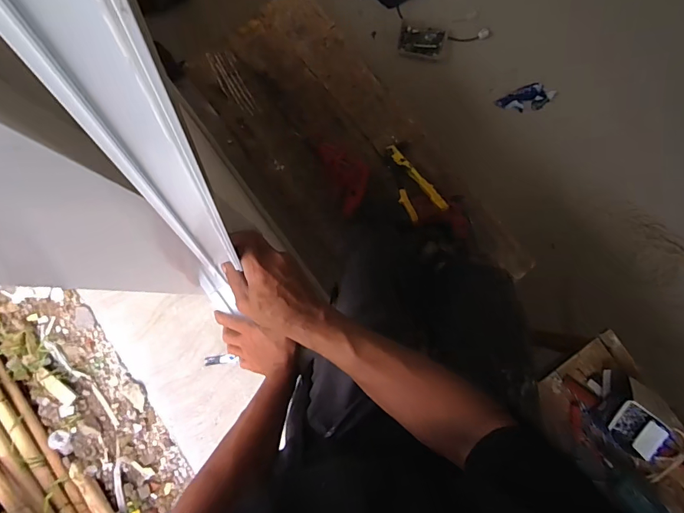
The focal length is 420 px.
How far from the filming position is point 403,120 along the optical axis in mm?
1231

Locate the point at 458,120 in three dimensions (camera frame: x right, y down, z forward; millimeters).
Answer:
(583, -681, 2116)

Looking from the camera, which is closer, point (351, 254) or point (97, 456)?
point (351, 254)

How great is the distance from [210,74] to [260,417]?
1.068 m

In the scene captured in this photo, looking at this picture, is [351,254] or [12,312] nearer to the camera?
[351,254]

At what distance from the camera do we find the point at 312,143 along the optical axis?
1147 mm

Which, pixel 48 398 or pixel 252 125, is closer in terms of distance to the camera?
pixel 252 125

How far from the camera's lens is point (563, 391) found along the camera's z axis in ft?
3.739

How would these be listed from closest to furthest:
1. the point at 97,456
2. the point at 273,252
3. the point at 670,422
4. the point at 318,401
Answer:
the point at 273,252, the point at 318,401, the point at 670,422, the point at 97,456

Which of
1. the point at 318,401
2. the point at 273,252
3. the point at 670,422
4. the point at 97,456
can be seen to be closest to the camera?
the point at 273,252

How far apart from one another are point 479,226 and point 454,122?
3.743 ft

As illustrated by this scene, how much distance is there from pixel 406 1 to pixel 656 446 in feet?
6.612

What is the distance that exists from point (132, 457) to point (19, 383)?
0.604 meters

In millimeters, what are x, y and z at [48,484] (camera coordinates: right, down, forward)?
(-1238, 962, 1780)

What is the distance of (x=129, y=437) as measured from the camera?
1.933 meters

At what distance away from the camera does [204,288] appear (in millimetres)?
681

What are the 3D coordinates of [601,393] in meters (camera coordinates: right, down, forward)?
(0.690, 0.363, 1.125)

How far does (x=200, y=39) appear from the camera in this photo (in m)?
1.926

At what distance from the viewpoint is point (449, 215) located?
3.736ft

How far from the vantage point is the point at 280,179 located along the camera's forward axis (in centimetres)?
124.1

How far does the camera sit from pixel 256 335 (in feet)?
1.980

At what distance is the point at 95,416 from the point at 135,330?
1.360 ft

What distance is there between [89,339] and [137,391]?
1.105 ft
